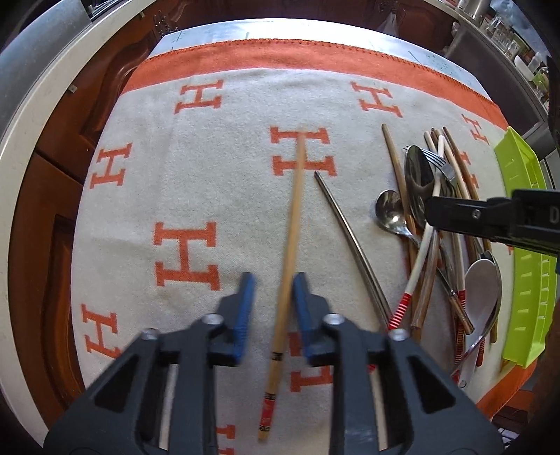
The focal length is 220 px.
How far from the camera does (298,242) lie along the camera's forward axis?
13.5cm

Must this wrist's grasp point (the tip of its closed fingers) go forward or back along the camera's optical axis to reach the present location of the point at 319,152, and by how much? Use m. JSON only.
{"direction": "forward", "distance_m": 0.023}

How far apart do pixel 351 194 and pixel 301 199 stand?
36 mm

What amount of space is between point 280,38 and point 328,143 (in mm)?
191

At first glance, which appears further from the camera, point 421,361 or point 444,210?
point 444,210

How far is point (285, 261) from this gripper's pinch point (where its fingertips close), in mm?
12

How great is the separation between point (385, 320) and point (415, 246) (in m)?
0.056

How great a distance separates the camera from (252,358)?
11.4 cm

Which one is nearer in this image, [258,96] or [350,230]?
[350,230]

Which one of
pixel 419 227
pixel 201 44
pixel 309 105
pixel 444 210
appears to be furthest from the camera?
pixel 201 44

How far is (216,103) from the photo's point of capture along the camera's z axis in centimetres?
16.8

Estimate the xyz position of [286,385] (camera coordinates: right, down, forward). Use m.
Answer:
(0.008, 0.107, 0.109)

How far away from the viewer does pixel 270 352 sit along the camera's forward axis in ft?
0.379

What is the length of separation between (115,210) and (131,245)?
0.036 metres

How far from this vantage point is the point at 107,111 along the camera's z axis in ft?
0.736

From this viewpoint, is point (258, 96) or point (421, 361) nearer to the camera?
point (421, 361)

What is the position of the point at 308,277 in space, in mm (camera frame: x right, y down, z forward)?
(21, 35, 129)

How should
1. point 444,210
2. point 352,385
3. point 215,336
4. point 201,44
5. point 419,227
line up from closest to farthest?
point 352,385
point 215,336
point 444,210
point 419,227
point 201,44

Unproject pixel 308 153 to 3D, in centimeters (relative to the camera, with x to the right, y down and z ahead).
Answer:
(2.5, -4.9, 15.3)

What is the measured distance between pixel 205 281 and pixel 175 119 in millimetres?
142

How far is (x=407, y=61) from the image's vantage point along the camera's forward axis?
0.669 feet

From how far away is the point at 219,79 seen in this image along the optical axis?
17.8 cm

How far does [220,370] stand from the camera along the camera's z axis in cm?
11.1

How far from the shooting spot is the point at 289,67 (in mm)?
184

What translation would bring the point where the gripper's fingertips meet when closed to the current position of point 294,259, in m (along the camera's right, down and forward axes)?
(0.013, -0.010, 0.002)

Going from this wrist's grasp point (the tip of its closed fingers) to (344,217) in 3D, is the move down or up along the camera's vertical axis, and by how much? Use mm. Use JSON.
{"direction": "up", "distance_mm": 36}
